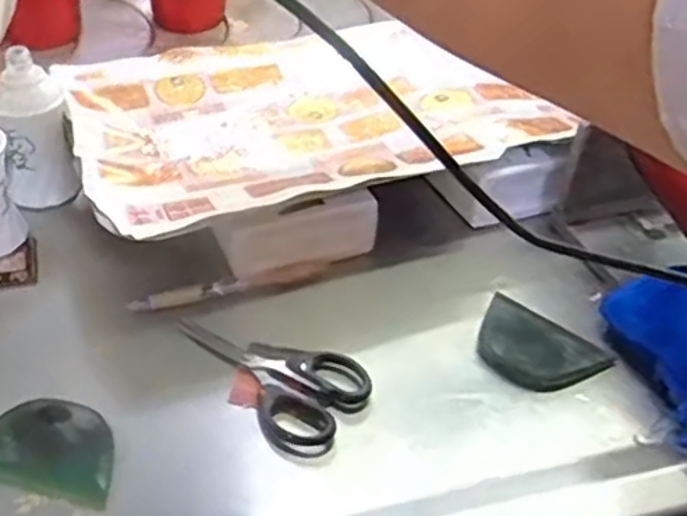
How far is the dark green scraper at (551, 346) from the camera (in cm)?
51.0
